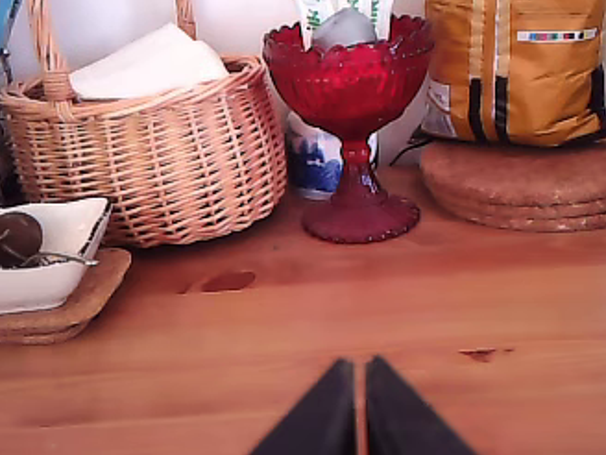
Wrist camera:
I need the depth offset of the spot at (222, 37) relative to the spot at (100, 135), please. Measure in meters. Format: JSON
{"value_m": 0.149}
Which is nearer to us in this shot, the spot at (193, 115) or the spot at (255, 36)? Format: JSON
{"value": "spot at (193, 115)"}
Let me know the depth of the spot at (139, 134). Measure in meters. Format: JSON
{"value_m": 0.583}
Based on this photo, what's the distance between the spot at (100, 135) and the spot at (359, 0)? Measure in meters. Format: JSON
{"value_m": 0.210}
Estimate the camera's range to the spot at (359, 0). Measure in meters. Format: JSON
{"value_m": 0.606}
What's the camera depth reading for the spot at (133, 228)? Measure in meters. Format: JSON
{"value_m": 0.611}
